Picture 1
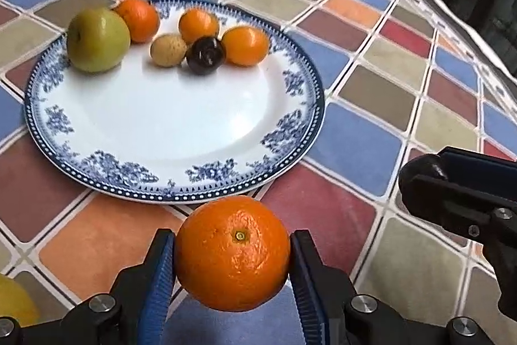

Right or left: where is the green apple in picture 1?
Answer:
Left.
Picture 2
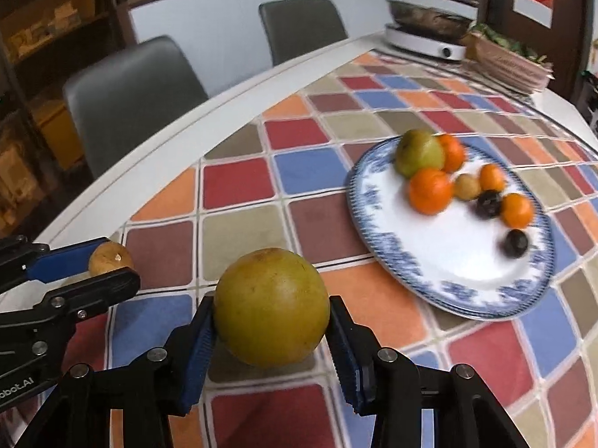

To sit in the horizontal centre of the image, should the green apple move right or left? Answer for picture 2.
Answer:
Left.
